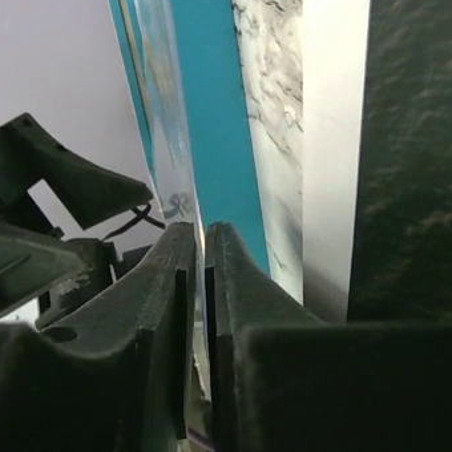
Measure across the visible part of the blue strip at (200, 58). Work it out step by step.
True size ≈ 1.6 cm
Edge pixels: (180, 61), (237, 53)
Size in the image = √((237 − 180)² + (61 − 53)²) = 58 px
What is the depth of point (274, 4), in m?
0.110
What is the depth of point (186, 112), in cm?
15.3
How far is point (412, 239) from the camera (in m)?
0.067
